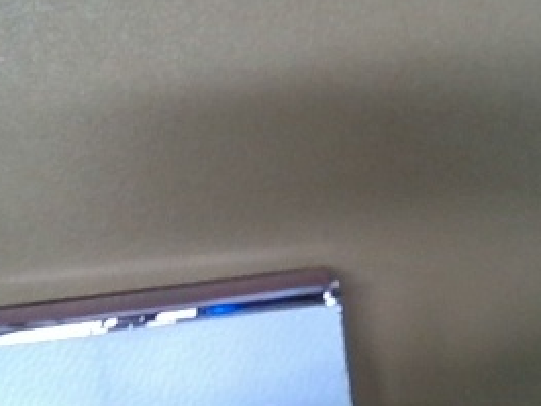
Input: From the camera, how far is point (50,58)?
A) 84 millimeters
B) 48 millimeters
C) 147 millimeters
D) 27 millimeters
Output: C
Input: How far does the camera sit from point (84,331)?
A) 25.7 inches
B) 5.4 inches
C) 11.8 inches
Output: B
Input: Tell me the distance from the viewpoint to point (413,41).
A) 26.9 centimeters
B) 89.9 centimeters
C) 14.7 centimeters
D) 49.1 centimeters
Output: C
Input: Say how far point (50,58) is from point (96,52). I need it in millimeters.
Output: 9 millimeters.
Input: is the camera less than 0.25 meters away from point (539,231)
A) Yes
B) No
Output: A
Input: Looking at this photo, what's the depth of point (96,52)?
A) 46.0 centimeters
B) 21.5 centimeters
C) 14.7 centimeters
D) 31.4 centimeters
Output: C
